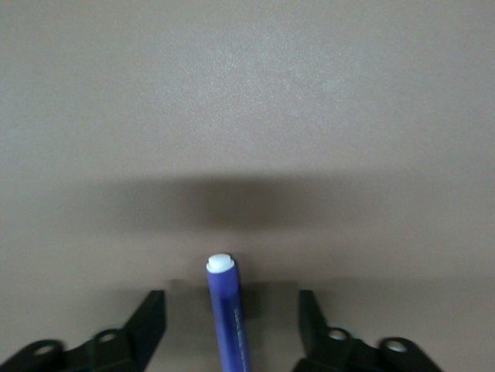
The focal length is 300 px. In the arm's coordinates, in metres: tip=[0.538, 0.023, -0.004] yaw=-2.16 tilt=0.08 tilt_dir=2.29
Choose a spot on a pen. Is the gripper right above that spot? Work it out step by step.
Pen: pixel (230, 310)
Where the gripper would land: (231, 303)
Error right in the picture ≈ 0.000 m
Error up in the picture ≈ 0.000 m
Picture right, in the arm's axes = (cos(yaw), sin(yaw)) = (cos(-2.16), sin(-2.16)) = (-0.556, -0.831)
Picture up, in the arm's axes = (-sin(yaw), cos(yaw)) = (0.831, -0.556)
Move = error right × picture right + error up × picture up = 0.000 × (-0.556, -0.831) + 0.000 × (0.831, -0.556) = (0.000, 0.000) m
New position = tip + move = (0.538, 0.023) + (0.000, 0.000) = (0.538, 0.023) m
Distance to move = √(0.000² + 0.000²) = 0.000 m
Lined up (within 0.02 m)? 0.000 < 0.02, so yes
